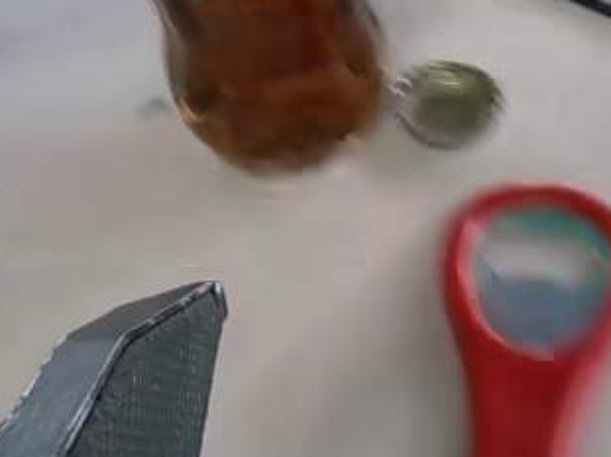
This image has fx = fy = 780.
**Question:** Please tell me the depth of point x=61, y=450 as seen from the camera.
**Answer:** 65 mm

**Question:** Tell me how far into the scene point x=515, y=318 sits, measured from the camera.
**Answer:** 159 mm

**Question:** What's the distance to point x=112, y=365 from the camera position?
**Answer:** 74 mm

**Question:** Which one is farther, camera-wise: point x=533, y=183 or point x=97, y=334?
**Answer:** point x=533, y=183

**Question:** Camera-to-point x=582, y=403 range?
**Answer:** 147 mm

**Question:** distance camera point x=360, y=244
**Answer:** 182 mm

